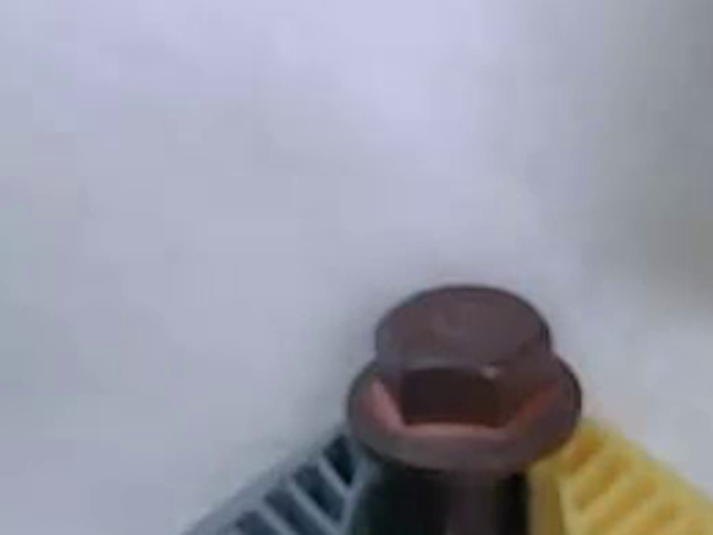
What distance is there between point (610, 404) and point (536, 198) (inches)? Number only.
0.9
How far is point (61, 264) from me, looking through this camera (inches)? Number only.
4.8
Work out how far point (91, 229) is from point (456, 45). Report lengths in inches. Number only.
1.5
